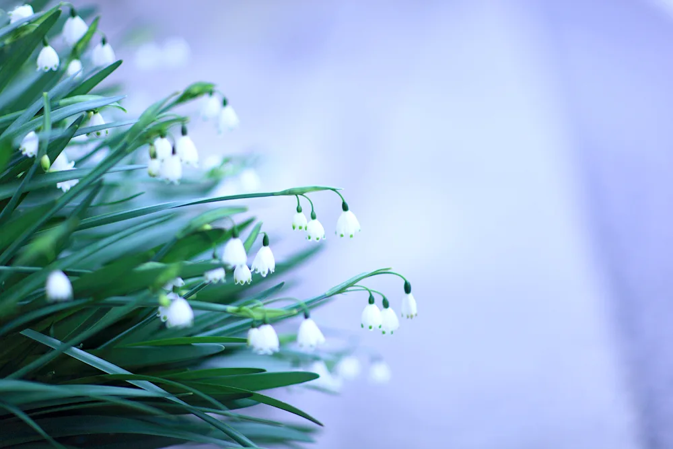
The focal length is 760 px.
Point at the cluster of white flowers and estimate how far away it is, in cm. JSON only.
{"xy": [319, 229], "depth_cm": 40.9}
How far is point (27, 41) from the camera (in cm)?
44.0
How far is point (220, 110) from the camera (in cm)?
45.6
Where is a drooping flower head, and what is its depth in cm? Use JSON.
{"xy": [264, 259], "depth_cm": 40.4}
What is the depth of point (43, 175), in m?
0.403
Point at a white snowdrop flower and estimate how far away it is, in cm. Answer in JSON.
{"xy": [186, 149], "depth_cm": 39.8}
